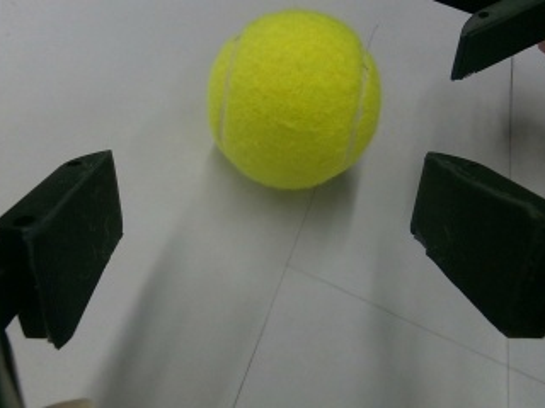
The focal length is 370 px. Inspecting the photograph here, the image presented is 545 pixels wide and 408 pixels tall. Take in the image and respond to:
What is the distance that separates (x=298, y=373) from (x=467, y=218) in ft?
0.271

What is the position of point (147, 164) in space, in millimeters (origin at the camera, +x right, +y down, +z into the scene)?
(-55, -17, 157)

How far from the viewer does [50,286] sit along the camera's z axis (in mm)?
66

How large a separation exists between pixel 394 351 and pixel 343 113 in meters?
0.089

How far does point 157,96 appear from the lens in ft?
0.588

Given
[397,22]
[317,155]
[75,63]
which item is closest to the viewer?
[317,155]

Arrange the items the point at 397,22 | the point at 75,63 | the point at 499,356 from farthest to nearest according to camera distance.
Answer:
the point at 397,22 → the point at 75,63 → the point at 499,356

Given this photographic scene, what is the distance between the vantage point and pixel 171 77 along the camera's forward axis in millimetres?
188

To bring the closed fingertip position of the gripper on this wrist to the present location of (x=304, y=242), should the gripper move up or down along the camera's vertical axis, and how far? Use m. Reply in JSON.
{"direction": "down", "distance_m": 0.021}

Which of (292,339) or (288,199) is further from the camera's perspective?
(288,199)

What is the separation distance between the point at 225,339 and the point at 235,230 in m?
0.043

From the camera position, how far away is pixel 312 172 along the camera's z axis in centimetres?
13.2

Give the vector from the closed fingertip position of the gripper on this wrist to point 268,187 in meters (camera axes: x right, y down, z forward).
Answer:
(0.002, -0.003, 0.058)

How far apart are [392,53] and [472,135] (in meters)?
0.074

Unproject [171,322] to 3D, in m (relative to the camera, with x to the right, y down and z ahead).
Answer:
(-0.035, 0.041, 0.126)

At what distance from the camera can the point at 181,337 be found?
0.407ft

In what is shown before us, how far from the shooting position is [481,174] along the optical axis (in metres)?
0.076

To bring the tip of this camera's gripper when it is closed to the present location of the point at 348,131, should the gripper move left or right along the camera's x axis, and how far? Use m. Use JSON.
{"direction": "right", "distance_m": 0.029}

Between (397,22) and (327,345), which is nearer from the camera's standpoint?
(327,345)

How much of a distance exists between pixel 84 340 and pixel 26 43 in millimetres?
154

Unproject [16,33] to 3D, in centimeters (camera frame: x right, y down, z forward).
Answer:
(-13.2, -8.8, 17.9)

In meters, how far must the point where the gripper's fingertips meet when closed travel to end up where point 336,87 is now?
0.041

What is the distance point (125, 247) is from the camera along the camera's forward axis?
5.34 inches

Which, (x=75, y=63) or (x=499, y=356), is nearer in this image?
(x=499, y=356)

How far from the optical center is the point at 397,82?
0.753 feet

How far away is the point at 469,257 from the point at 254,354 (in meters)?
0.081

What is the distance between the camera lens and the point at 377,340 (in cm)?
14.1
